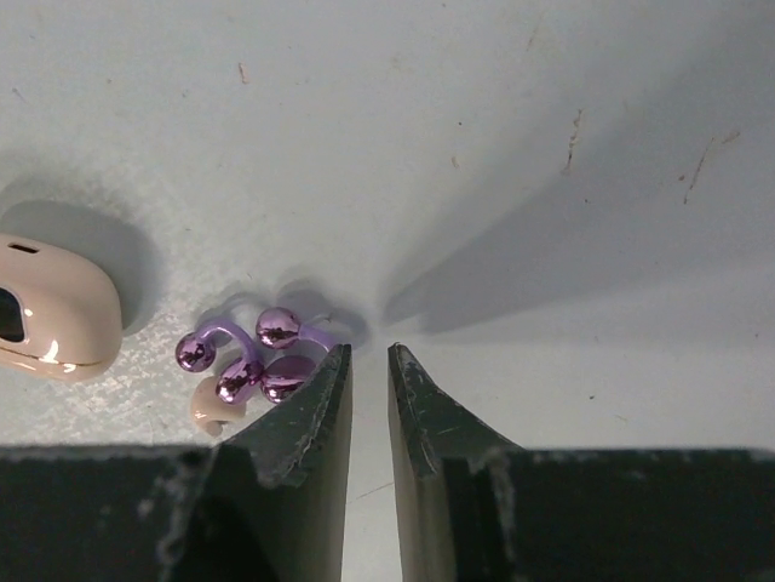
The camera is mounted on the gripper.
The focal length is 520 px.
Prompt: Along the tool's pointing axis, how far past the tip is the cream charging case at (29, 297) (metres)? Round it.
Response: 0.01m

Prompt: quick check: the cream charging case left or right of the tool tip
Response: Left

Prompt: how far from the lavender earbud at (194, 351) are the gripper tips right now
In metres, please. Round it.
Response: 0.06m

